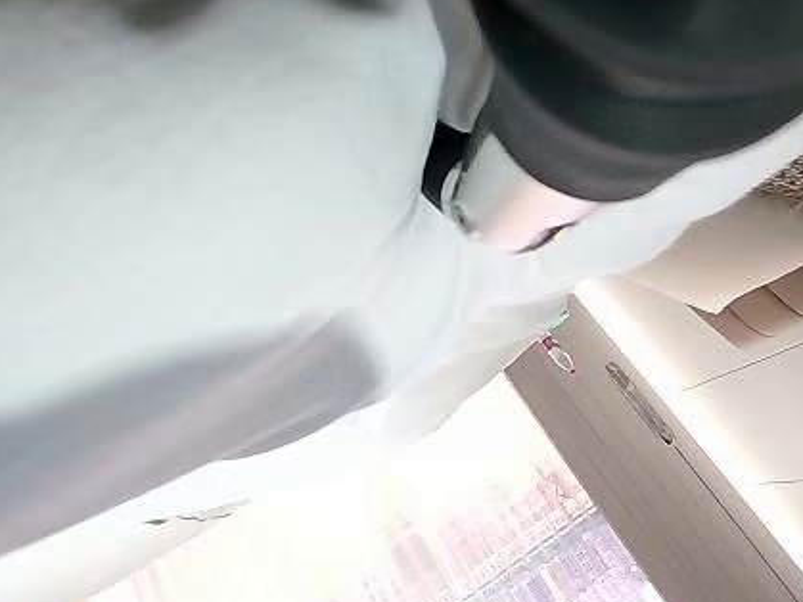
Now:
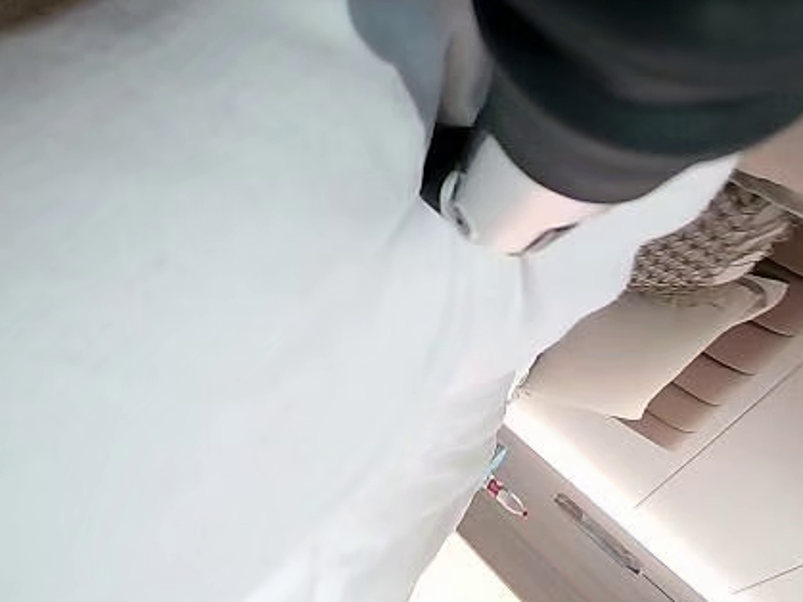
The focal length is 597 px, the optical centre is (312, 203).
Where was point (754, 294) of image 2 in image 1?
out of view
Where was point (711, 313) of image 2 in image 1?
out of view
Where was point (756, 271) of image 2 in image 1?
out of view
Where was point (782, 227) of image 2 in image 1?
out of view
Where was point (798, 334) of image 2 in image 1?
out of view
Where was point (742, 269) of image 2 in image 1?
out of view
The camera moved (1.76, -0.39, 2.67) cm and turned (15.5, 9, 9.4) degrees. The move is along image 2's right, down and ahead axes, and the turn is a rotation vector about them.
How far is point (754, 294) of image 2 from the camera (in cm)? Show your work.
In image 1: out of view, so can't triangulate
Estimated depth: about 103.2 cm
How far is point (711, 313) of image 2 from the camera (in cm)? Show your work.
In image 1: out of view, so can't triangulate
Estimated depth: about 104.0 cm
